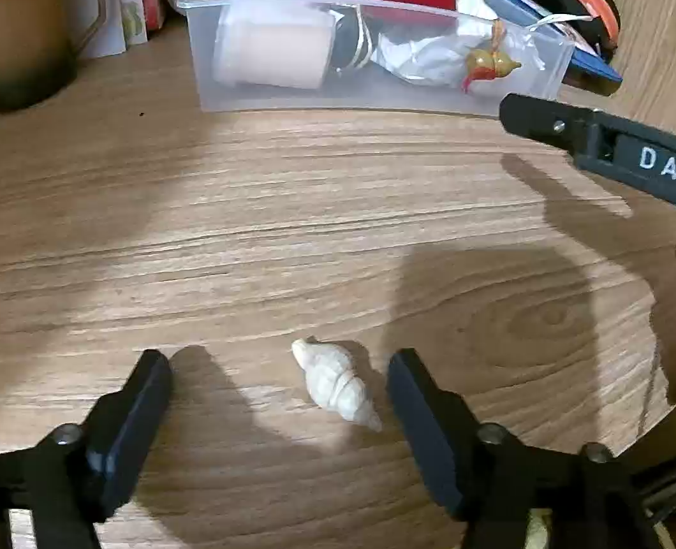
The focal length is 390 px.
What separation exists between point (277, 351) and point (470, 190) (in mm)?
135

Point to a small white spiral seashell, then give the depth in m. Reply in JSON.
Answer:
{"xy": [336, 381], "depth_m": 0.120}

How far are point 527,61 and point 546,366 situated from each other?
0.628ft

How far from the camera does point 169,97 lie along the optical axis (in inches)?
8.69

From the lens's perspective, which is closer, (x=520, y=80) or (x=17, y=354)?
(x=17, y=354)

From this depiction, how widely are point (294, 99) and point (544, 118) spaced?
14.2 cm

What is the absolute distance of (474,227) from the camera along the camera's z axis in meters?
0.18

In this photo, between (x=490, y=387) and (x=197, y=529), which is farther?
(x=490, y=387)

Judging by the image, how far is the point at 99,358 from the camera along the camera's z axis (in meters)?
0.12

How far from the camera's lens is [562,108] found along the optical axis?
0.13m

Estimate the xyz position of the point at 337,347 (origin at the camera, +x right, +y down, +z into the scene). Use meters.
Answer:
(0.000, 0.025, 0.131)

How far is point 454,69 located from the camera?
0.21 metres

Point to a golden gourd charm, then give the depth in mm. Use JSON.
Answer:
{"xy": [488, 63], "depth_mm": 204}

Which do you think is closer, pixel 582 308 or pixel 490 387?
pixel 490 387

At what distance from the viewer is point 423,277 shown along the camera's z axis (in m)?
0.16

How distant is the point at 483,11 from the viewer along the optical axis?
0.667 feet

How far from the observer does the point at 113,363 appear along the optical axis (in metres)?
0.12

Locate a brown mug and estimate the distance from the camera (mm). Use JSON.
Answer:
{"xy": [26, 28], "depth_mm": 161}

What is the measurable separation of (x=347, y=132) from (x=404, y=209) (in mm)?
66

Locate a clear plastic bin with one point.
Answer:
[210, 95]

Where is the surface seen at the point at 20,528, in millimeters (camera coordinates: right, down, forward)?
(-96, 84, 74)
